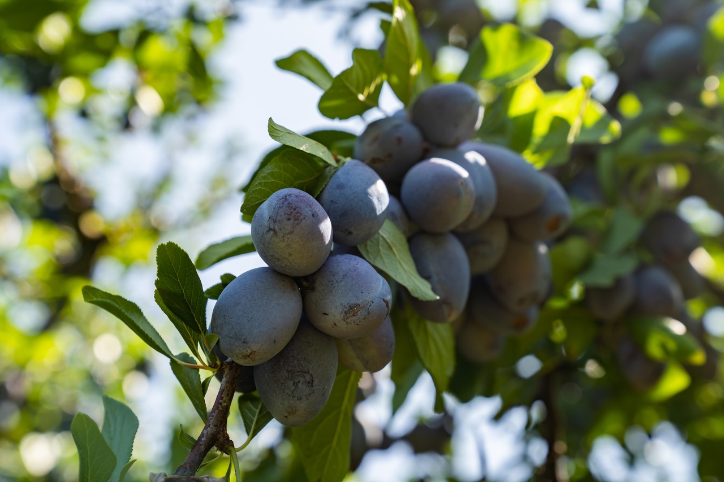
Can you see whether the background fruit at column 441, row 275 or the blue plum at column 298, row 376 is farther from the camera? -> the background fruit
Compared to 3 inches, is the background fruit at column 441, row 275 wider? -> Nope
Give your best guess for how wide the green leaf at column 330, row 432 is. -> Something like 1.1 inches.
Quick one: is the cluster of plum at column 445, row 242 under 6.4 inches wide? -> Yep
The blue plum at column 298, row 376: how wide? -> About 1.2 inches across.
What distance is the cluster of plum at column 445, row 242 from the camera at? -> Somewhere near 16.6 inches.
